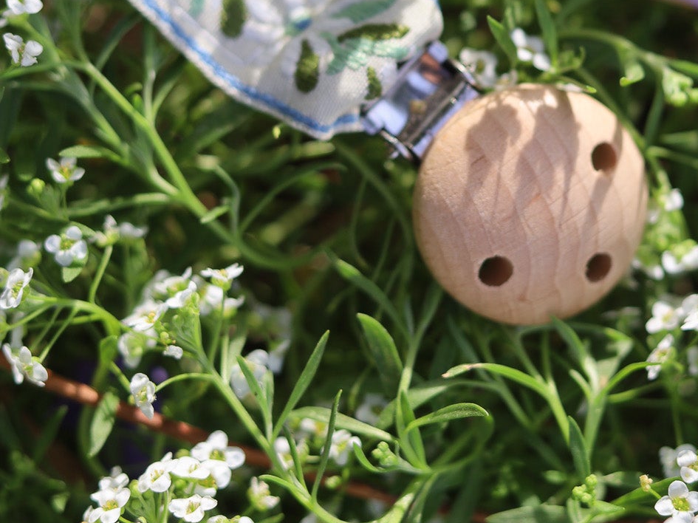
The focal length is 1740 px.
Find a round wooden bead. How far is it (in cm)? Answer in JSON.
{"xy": [531, 202], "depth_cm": 26.3}
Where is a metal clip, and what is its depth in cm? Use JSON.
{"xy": [420, 101], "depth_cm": 27.6}
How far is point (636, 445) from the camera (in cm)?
29.8
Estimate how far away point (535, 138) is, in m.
0.266
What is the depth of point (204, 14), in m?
0.281
